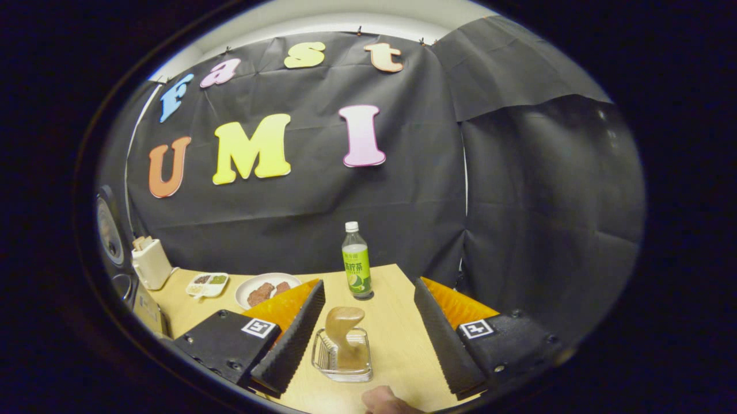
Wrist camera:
Which is at a greater distance from the camera, the green bottle at <357, 262> or the point at <384, 321>? Use a full sentence.
=> Of the green bottle at <357, 262> and the point at <384, 321>, the one with the larger depth is the green bottle at <357, 262>.
Compute the depth of the point at <265, 145> in camera coordinates. (in mm) Use a full sentence.
=> The point at <265, 145> appears at a camera distance of 620 millimeters.
Along the camera's optical axis, how much farther is the point at <304, 132> than the point at <344, 299>, in mm? Use a full sentence.
=> The point at <304, 132> sits deeper in the scene than the point at <344, 299>, by 215 millimeters.
